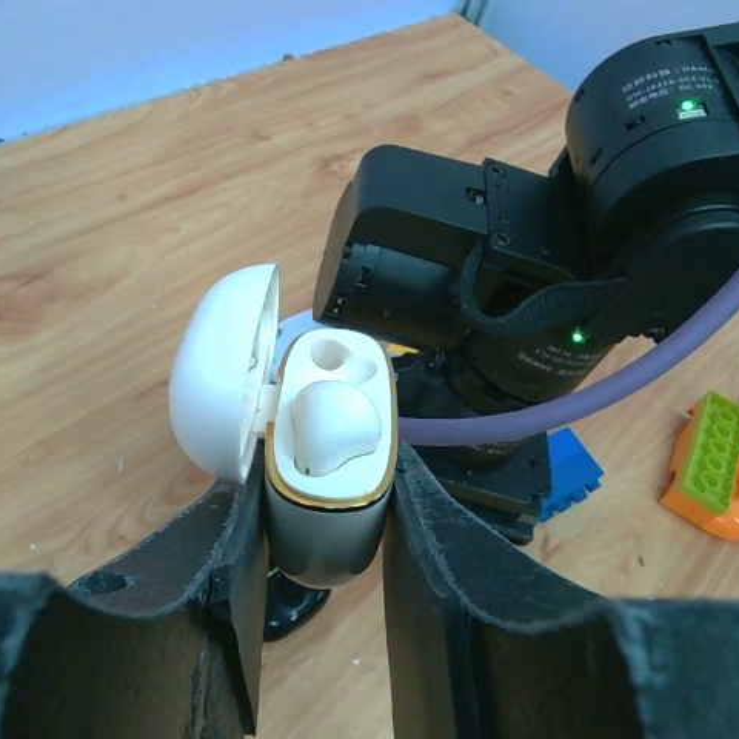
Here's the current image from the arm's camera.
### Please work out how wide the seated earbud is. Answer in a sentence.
I'd estimate 0.014 m.

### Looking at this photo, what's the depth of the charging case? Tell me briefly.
Estimated at 0.102 m.

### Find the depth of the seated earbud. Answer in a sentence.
I'd estimate 0.108 m.

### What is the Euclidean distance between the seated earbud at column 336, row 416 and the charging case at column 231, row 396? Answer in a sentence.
That's roughly 0.017 m.

